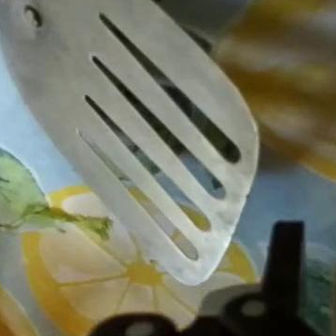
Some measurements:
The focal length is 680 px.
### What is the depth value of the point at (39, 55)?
19.3 cm.

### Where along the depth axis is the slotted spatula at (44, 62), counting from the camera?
19.3 cm.

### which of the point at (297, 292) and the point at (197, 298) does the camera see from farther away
The point at (197, 298).

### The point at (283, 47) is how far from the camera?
17.8 cm.

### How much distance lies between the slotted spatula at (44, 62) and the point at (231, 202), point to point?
6.3 cm.

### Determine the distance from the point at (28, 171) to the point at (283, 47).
9.1 cm.

